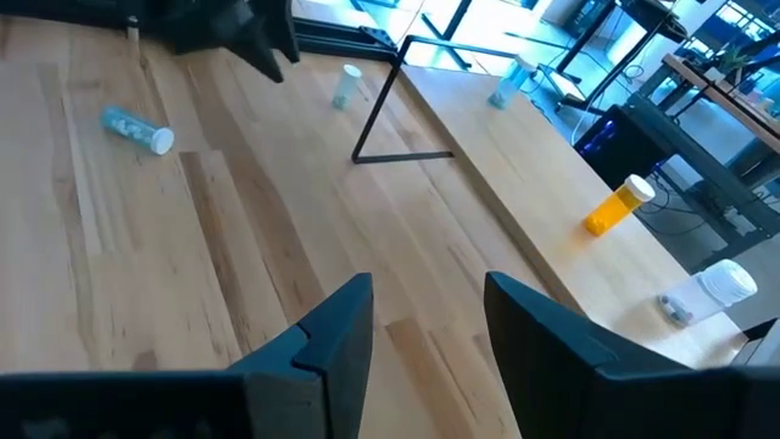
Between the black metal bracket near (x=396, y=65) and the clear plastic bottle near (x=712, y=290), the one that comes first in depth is the clear plastic bottle.
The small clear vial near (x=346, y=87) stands 5.8 centimeters high.
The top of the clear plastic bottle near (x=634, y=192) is 20.7 centimeters above the table.
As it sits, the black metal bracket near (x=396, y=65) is 15.5 centimeters tall.
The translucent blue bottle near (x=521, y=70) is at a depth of 47.2 centimeters.
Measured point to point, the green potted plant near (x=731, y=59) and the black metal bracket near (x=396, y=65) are 312.9 centimeters apart.
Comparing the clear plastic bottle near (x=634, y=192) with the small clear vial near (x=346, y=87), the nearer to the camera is the clear plastic bottle.
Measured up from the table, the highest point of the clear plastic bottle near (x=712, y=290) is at 20.7 centimeters.
